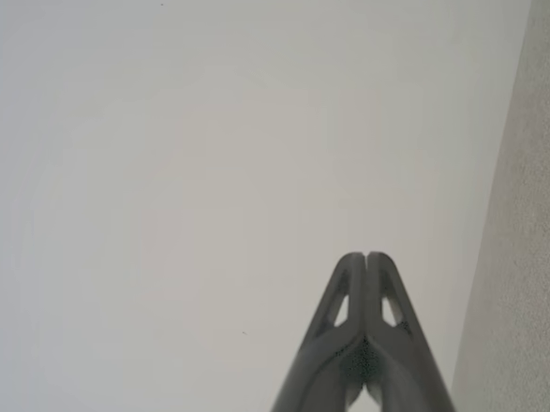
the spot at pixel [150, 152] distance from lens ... 0.592 metres
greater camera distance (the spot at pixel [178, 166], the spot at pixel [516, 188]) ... The spot at pixel [178, 166]
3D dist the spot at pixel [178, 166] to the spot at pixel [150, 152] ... 0.036 metres
